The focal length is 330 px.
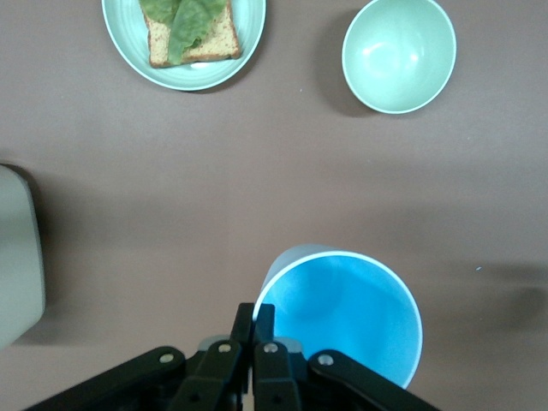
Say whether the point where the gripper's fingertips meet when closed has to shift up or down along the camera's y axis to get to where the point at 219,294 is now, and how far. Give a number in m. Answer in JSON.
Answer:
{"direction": "down", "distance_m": 0.069}

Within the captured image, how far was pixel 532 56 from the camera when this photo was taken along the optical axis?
0.442 meters

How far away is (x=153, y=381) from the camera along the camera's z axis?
0.102 metres

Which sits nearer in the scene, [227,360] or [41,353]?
[227,360]

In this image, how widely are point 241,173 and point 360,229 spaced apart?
19.5 cm

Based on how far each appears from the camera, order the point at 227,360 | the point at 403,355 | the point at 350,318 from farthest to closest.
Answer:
the point at 350,318, the point at 403,355, the point at 227,360

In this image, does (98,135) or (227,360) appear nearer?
(227,360)

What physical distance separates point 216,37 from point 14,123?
0.302 metres

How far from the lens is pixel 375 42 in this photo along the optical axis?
1.391ft

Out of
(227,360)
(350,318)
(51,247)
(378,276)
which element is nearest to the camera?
(227,360)

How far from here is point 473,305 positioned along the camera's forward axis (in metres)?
0.523

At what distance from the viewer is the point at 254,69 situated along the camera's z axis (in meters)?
0.440

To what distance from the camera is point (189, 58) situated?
416 millimetres

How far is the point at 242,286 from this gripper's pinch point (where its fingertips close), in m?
0.353

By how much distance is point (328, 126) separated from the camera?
1.504 ft

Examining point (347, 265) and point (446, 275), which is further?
point (446, 275)

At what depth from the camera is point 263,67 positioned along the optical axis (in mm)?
440

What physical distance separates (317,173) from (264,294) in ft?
1.143

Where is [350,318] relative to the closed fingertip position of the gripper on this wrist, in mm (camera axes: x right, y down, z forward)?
(55, 5, 38)

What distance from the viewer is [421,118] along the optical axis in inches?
18.02

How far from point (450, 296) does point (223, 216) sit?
0.377m

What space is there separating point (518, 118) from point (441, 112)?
0.110 meters

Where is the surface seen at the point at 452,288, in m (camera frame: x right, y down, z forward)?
(0.275, 0.124, 0.516)

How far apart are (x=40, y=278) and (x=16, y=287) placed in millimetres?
45

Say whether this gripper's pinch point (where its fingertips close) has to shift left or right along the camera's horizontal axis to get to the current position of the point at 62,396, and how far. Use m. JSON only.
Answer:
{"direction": "left", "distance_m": 0.049}

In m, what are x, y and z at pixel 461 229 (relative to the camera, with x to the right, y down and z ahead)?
(0.278, 0.031, 0.495)

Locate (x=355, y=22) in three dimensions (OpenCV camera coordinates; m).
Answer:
(0.093, -0.220, 0.388)
